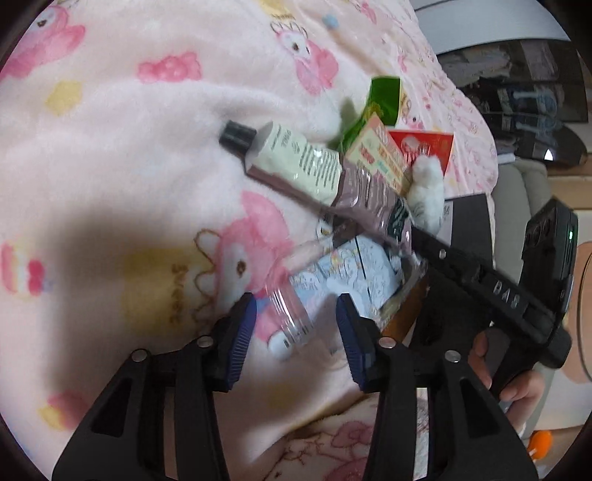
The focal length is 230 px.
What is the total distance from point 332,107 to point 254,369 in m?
0.18

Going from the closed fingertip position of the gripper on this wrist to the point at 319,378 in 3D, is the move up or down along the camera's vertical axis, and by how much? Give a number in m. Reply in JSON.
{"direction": "down", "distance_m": 0.053}

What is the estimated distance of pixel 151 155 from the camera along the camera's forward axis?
78 mm

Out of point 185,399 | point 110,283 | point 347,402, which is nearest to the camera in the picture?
point 185,399

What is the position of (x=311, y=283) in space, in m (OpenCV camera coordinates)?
(0.009, 0.023, 0.130)

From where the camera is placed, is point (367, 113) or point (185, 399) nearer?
point (185, 399)

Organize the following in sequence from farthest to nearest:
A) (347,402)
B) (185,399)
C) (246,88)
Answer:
(347,402) → (246,88) → (185,399)

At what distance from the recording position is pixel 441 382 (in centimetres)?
5.7

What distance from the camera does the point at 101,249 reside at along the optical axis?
0.07 meters

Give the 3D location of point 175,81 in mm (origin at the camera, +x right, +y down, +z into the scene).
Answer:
(-58, -79, 79)

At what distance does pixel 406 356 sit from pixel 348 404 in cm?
11.6

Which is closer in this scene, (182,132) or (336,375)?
(182,132)

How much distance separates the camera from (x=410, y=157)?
7.18 inches

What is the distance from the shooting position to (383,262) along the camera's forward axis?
0.530ft

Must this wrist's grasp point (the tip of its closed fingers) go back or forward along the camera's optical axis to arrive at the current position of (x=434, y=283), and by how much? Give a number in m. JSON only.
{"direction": "forward", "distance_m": 0.078}

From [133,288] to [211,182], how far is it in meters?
0.06

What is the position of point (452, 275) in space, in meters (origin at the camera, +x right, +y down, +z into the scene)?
(0.117, 0.023, 0.139)

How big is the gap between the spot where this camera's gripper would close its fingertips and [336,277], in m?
0.03

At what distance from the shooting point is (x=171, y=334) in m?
0.09

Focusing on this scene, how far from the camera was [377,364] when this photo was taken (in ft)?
0.23

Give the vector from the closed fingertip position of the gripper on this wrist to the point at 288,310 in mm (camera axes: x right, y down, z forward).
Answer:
(-4, 2, -9)

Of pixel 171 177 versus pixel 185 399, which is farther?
pixel 171 177

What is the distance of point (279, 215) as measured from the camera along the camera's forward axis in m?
0.12

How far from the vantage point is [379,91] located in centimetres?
15.8

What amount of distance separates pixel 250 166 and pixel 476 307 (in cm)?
22.4

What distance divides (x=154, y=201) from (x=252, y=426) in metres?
0.13

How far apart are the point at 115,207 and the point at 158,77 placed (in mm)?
66
